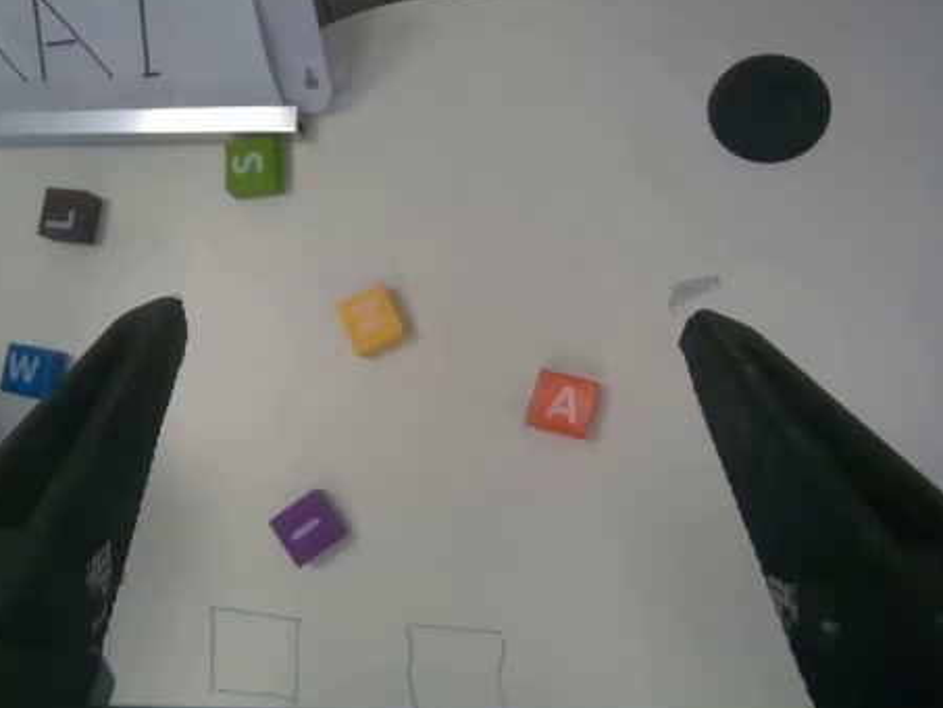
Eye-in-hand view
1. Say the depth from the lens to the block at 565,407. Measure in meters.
I'd estimate 0.339 meters.
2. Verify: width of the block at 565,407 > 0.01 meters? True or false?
true
